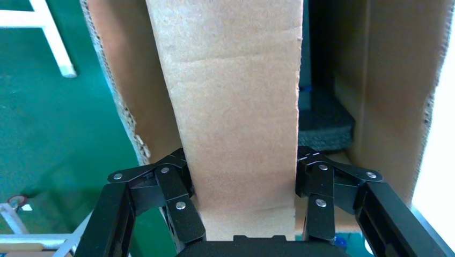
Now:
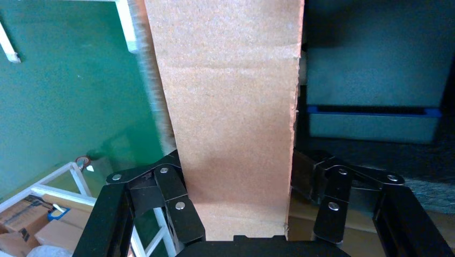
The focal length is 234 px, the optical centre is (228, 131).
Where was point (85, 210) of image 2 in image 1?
[25, 250]
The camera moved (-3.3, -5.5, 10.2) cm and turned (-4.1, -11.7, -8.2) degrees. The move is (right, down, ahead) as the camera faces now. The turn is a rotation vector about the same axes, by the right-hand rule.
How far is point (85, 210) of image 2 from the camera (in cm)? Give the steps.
Match in image 1: (25, 250)
Lens distortion: small
Without the rotation = (25, 250) rotated by (4.1, 11.7, 8.2) degrees = (90, 193)
Shift in y = 193 - 210 = -17 px
Pixels from centre = 193 - 131 = 62 px
Depth = (focal length * move down - pixels from centre * move ahead) / shift = (234 * (-5.5) - 62 * 10.2) / (-17) = (-1287 - 632.4) / (-17) = -1919.4 / (-17) = 112.9 cm
